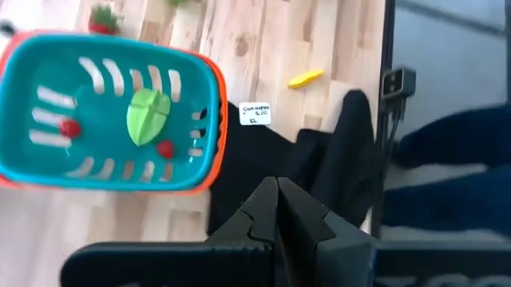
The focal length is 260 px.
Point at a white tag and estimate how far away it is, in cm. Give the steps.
Position in the image: (254, 111)
Edges: (239, 113), (271, 113)
Size in pixels = 271 - 239 = 32 px
True size ≈ 5.0 cm
Distance = focal length × true size / size in pixels = 260 × 5.0 / 32 = 40.6 cm
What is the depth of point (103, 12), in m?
0.350
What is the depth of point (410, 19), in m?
1.572
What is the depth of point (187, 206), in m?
0.373
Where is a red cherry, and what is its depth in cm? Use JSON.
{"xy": [69, 127], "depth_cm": 33.4}
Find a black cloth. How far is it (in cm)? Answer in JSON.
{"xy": [329, 163], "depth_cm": 38.8}
